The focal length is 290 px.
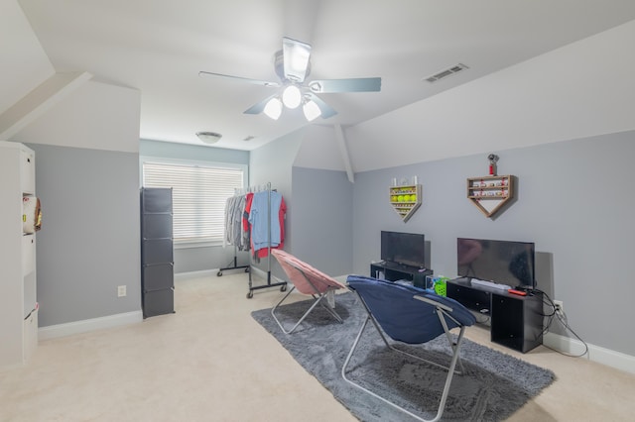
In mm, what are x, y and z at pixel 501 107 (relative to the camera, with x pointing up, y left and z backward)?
(984, -1746, -2793)

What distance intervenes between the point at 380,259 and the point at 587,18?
11.4 feet

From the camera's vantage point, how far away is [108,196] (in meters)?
3.22

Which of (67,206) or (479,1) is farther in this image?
(67,206)

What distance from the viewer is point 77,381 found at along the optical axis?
2.26 m

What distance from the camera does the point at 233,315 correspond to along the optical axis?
3586 millimetres

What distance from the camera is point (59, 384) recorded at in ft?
7.29

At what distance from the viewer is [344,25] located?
189cm

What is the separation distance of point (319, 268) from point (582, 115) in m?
3.62

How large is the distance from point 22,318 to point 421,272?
3.95m

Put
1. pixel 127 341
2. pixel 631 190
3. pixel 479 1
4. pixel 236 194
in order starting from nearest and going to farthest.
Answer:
pixel 479 1
pixel 631 190
pixel 127 341
pixel 236 194

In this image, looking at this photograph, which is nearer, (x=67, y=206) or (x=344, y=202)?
(x=67, y=206)

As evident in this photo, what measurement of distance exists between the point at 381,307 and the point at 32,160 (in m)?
3.37

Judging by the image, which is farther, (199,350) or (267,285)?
(267,285)

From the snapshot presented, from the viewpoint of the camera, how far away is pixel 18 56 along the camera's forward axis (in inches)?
82.4

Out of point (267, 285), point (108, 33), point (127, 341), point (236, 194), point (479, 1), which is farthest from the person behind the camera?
point (236, 194)

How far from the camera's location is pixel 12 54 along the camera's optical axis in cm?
203

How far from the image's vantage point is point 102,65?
2.45 meters

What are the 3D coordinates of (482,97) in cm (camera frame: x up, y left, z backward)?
(109, -158, -281)

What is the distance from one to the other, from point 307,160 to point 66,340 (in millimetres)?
3525

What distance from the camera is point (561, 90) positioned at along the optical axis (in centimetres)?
240

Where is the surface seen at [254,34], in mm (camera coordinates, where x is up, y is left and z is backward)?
(1188, 423, -1976)

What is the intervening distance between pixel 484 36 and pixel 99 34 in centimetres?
261
